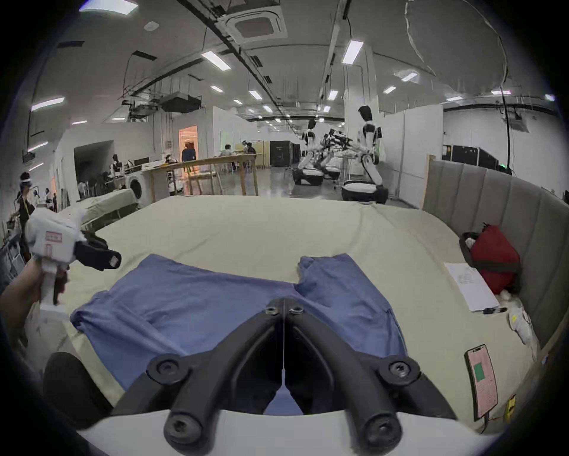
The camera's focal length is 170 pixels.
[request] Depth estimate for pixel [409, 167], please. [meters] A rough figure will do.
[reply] Around 2.4 m.
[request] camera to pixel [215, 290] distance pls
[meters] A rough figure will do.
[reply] Around 0.3 m.
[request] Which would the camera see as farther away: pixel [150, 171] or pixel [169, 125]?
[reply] Pixel [169, 125].
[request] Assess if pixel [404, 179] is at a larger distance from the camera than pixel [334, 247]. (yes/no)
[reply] Yes.
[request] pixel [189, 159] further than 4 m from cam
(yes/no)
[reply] No.
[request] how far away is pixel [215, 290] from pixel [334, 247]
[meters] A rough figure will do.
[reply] Around 0.4 m.
